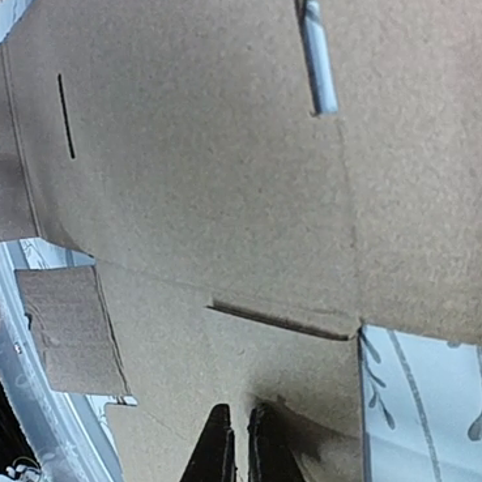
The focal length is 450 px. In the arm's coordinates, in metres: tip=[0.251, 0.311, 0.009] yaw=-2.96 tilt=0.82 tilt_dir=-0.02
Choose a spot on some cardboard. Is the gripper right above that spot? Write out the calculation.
Cardboard: pixel (466, 204)
Spot straight below the gripper: (262, 407)
Offset right in the image: about 0.038 m
Offset up in the image: about 0.059 m
Image right, in the arm's axes = (cos(yaw), sin(yaw)) = (cos(-2.96), sin(-2.96)) = (-0.984, -0.181)
Image up, in the arm's axes = (-sin(yaw), cos(yaw)) = (0.181, -0.984)
Move = offset right * image right + offset up * image up = 0.038 * (-0.984, -0.181) + 0.059 * (0.181, -0.984) = (-0.027, -0.065) m
Target = tip + move = (0.251, 0.311) + (-0.027, -0.065) = (0.224, 0.246) m
Distance to move = sqrt((-0.027)^2 + (-0.065)^2) = 0.070 m
Lined up (within 0.02 m)? 0.070 >= 0.02, so no
